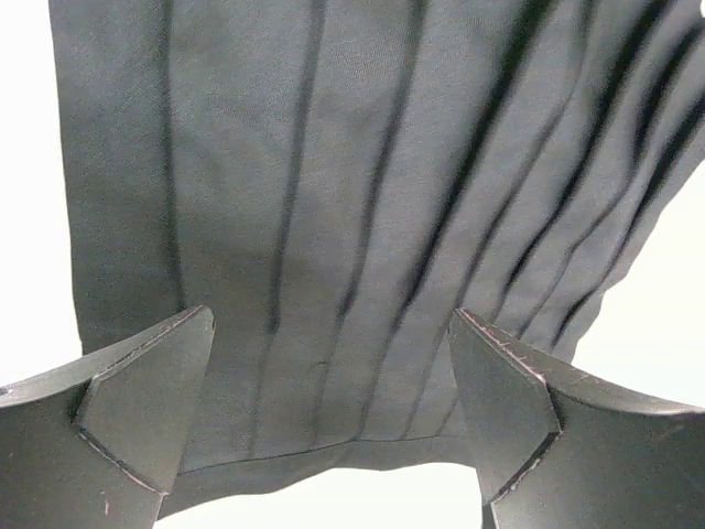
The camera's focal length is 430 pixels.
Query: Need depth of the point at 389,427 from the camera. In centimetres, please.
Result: Roughly 31.8 cm from the viewpoint.
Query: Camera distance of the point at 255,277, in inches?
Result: 8.3 in from the camera.
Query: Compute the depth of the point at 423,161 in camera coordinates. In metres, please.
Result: 0.227 m.
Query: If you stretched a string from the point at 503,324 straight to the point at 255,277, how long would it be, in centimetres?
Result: Roughly 20.9 cm in a straight line.
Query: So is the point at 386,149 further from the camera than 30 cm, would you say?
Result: No.
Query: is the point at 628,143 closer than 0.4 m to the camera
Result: Yes.
